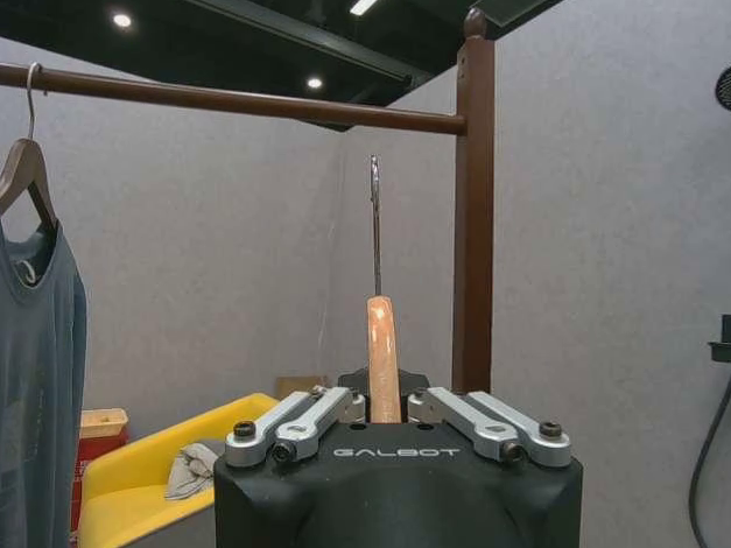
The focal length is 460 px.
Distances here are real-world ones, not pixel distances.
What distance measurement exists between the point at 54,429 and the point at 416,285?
1.60m

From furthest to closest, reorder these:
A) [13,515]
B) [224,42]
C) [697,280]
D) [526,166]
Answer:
[224,42] > [526,166] > [697,280] > [13,515]

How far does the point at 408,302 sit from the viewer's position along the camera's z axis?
2033 millimetres

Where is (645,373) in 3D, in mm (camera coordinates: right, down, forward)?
(708, 253, 1154)

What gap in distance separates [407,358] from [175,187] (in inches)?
52.99

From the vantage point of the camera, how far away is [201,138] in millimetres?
2217

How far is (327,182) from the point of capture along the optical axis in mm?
2579

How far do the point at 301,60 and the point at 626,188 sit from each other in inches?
174.21

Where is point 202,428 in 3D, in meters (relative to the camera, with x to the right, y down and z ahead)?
(-0.690, 0.655, 1.907)

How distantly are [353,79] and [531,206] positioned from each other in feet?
13.80

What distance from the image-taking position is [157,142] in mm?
2114

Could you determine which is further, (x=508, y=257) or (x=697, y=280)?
(x=508, y=257)

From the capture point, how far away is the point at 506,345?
1.51 metres

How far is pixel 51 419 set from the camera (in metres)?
0.55

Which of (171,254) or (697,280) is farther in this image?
(171,254)

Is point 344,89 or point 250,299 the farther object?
point 344,89

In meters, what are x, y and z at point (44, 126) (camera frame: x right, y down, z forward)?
(-1.343, -0.619, 1.882)

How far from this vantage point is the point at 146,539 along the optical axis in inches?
43.10

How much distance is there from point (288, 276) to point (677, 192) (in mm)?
1781

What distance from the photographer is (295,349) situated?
245.6cm

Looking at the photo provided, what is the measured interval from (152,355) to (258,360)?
51.1 cm

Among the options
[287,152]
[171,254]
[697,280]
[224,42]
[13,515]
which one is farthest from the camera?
[224,42]

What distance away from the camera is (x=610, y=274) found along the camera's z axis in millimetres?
1248
